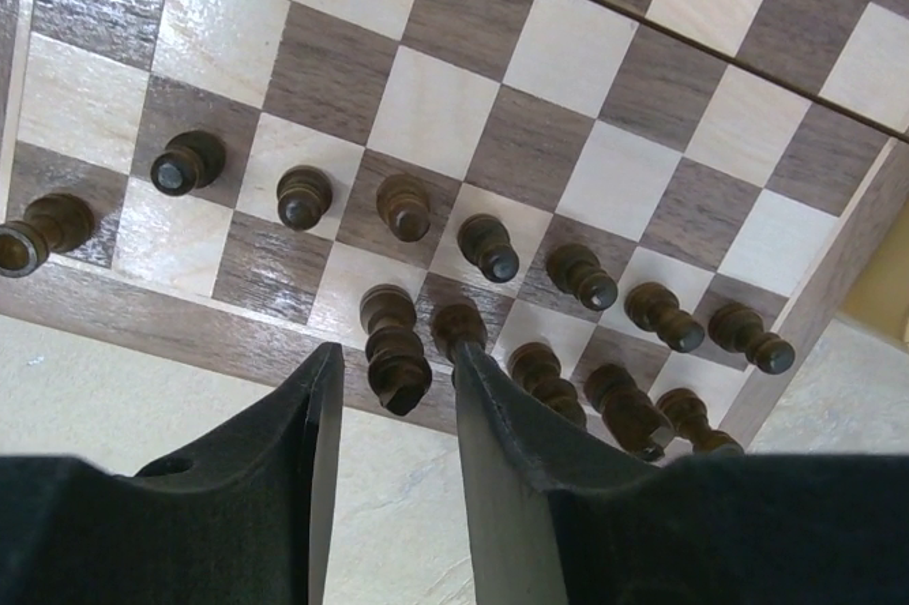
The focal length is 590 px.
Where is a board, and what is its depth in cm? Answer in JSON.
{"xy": [367, 68], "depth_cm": 16.3}
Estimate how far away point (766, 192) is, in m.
0.19
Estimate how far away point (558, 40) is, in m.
0.16
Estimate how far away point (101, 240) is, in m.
0.17
